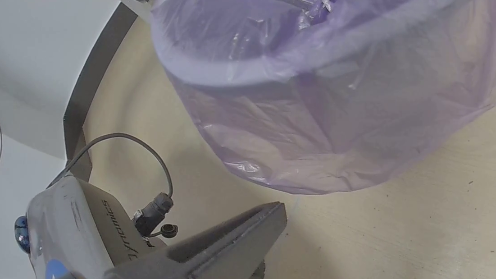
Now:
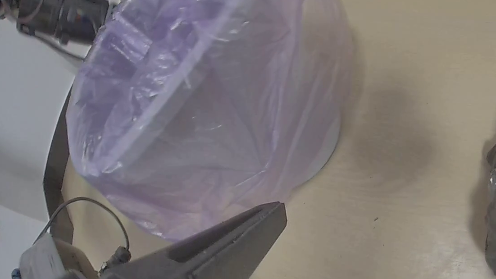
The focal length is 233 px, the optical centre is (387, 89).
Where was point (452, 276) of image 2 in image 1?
out of view
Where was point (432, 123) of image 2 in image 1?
out of view
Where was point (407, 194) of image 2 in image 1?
out of view
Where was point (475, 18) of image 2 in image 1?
out of view
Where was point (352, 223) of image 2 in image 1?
[446, 184]
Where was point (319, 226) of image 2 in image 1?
[410, 185]
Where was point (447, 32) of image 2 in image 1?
out of view
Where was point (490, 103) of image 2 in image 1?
out of view
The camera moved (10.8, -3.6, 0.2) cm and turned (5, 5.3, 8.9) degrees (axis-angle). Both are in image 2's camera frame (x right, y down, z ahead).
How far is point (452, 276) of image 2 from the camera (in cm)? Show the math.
In image 1: out of view, so can't triangulate
Depth by eye ~ 21.5 cm
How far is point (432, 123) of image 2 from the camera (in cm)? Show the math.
In image 1: out of view, so can't triangulate
Depth by eye ~ 30.4 cm
